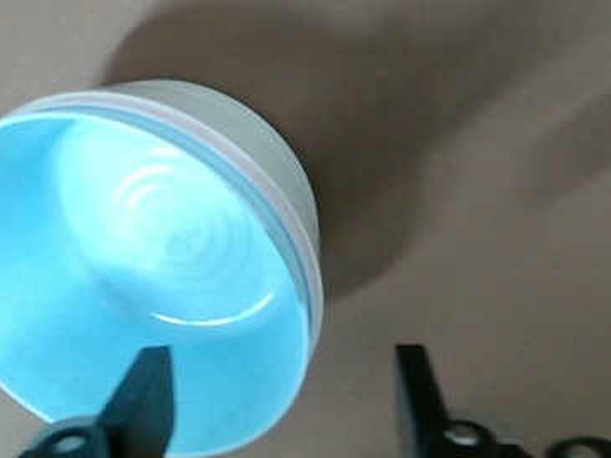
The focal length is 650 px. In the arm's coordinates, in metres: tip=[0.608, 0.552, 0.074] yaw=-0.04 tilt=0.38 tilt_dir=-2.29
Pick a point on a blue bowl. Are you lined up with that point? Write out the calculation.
Blue bowl: pixel (120, 270)
Spot straight below the gripper: (301, 329)
Gap right in the picture ≈ -0.073 m
Gap up in the picture ≈ -0.010 m (as if seen from straight overhead; perspective puts the point's pixel above the landing spot)
Picture right, in the arm's axes = (cos(yaw), sin(yaw)) = (cos(-0.04), sin(-0.04)) = (0.999, -0.040)
Picture up, in the arm's axes = (-sin(yaw), cos(yaw)) = (0.040, 0.999)
Move = gap right × picture right + gap up × picture up = -0.073 × (0.999, -0.040) + (-0.010) × (0.040, 0.999) = (-0.073, -0.007) m
New position = tip + move = (0.608, 0.552) + (-0.073, -0.007) = (0.535, 0.545) m
Length of the move = √((-0.073)² + (-0.007)²) = 0.073 m
Lined up (within 0.02 m)? 0.073 ≥ 0.02, so no
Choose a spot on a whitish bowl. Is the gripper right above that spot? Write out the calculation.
Whitish bowl: pixel (263, 150)
Spot straight below the gripper: (301, 329)
Gap right in the picture ≈ -0.016 m
Gap up in the picture ≈ 0.043 m
Picture right, in the arm's axes = (cos(yaw), sin(yaw)) = (cos(-0.04), sin(-0.04)) = (0.999, -0.040)
Picture up, in the arm's axes = (-sin(yaw), cos(yaw)) = (0.040, 0.999)
Move = gap right × picture right + gap up × picture up = -0.016 × (0.999, -0.040) + 0.043 × (0.040, 0.999) = (-0.014, 0.044) m
New position = tip + move = (0.608, 0.552) + (-0.014, 0.044) = (0.594, 0.596) m
Length of the move = √((-0.014)² + 0.044²) = 0.046 m
Lined up (within 0.02 m)? 0.046 ≥ 0.02, so no
